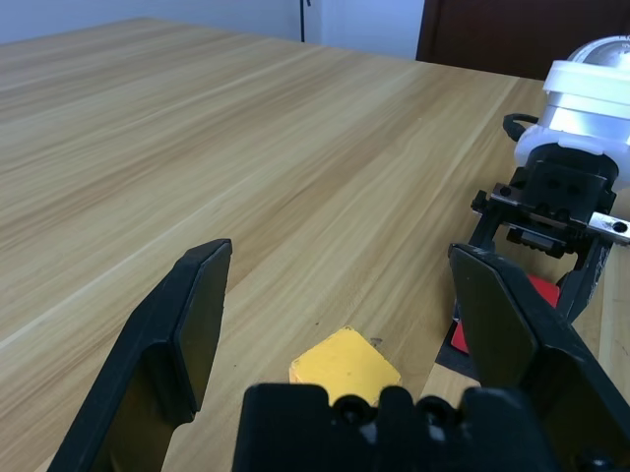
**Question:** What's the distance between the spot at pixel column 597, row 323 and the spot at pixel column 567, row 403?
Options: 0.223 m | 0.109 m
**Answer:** 0.223 m

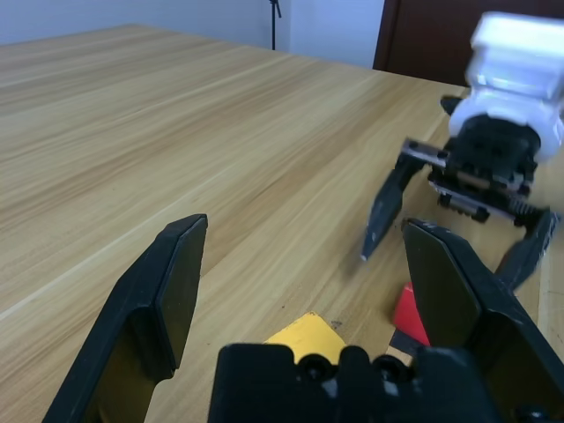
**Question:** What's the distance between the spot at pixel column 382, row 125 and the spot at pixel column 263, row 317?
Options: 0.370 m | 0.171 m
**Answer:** 0.370 m

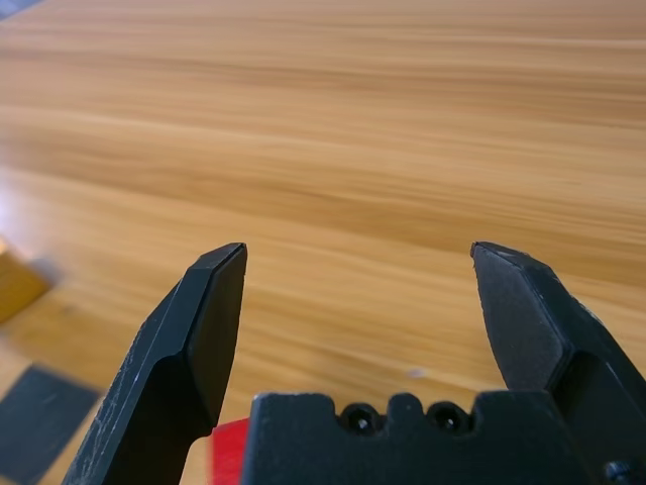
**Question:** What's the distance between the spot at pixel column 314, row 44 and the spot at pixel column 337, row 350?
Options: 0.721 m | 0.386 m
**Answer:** 0.386 m

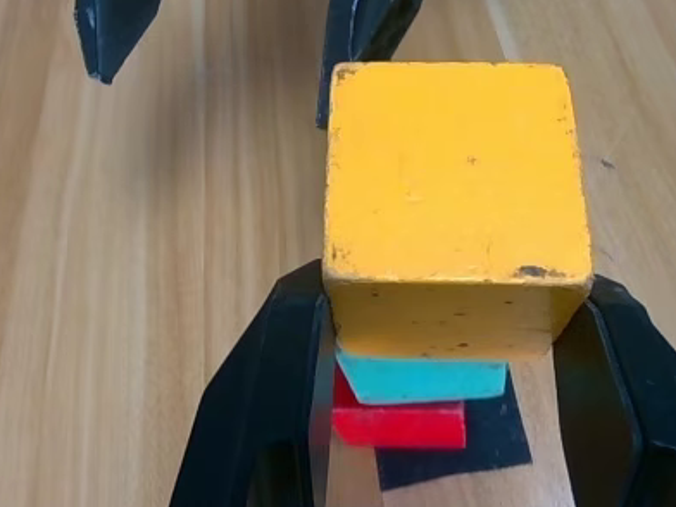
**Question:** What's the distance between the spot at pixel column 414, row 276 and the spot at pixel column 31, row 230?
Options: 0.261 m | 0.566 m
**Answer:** 0.261 m

